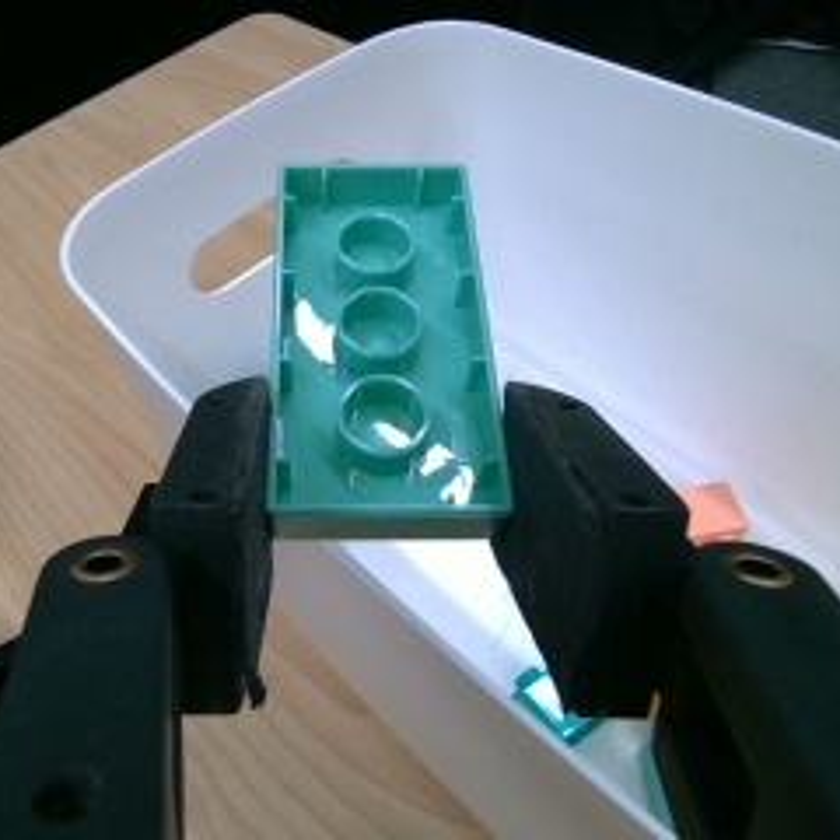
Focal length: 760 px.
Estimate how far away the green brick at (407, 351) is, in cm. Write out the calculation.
True size ≈ 3.2 cm
Opposite edges: (274, 351), (491, 351)
Size in pixels = 491 − 274 = 217 px
Distance from the camera = focal length × true size ÷ size in pixels = 760 × 3.2 ÷ 217 = 11.2 cm
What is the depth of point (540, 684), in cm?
27.0
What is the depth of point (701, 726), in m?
0.070
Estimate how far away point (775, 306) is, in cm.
24.7
